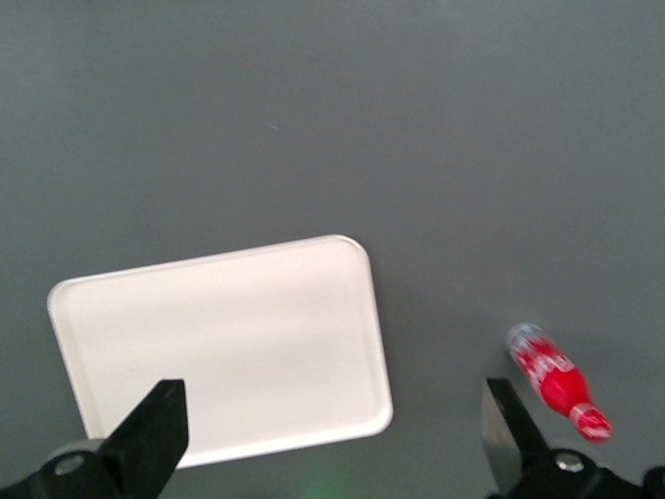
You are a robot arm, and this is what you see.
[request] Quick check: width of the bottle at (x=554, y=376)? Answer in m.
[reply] 0.050 meters
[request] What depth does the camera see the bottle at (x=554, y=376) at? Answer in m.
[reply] 0.547 meters
